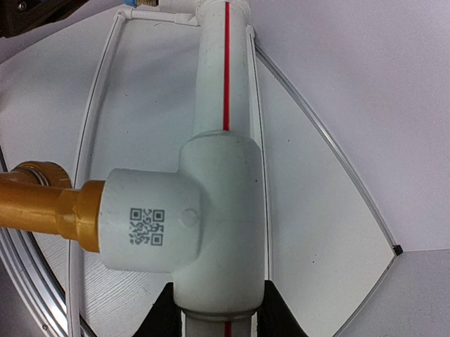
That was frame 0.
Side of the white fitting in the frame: left.
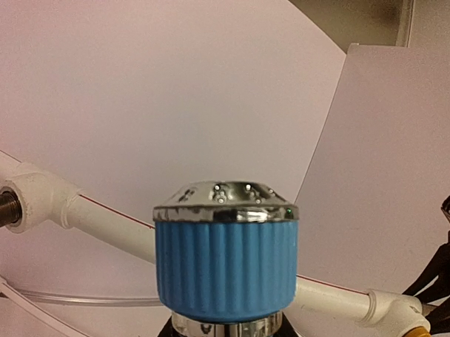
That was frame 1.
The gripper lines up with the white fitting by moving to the right.
